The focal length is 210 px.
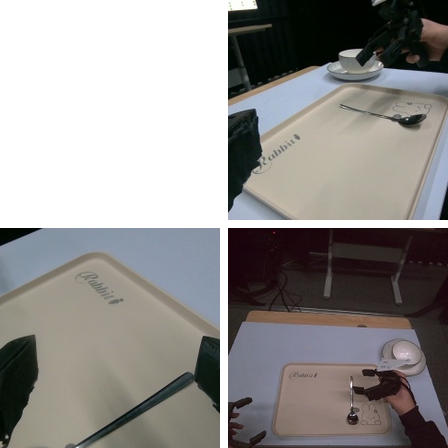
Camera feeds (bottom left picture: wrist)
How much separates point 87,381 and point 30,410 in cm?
6.2

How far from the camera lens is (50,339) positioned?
0.26 metres

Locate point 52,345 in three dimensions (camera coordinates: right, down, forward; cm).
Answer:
(-7.0, 0.9, 24.8)

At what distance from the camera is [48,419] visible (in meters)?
0.19

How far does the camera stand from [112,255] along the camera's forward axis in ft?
1.17

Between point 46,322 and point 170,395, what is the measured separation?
7.02 inches

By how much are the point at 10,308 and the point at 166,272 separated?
9.38 inches

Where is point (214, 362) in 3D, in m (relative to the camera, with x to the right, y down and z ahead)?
(0.040, 0.010, 0.083)

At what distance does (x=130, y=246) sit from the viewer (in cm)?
36.6

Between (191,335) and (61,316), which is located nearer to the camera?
(191,335)

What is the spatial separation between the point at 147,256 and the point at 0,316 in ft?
0.81

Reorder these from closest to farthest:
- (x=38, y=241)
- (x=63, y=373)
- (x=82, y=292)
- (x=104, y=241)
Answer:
(x=63, y=373) → (x=82, y=292) → (x=104, y=241) → (x=38, y=241)

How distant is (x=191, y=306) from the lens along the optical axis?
10.07 inches

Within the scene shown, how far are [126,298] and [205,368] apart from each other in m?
0.20

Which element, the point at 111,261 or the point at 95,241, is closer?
the point at 111,261

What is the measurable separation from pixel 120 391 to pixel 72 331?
3.97 inches

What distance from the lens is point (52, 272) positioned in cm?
33.4

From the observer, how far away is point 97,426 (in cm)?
18.2

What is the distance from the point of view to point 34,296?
12.40 inches

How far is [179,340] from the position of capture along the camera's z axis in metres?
0.23

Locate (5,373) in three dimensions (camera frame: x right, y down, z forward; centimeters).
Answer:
(-3.4, 1.2, 6.6)

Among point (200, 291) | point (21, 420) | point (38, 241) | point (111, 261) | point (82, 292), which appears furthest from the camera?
point (38, 241)

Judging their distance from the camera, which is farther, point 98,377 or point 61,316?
point 61,316
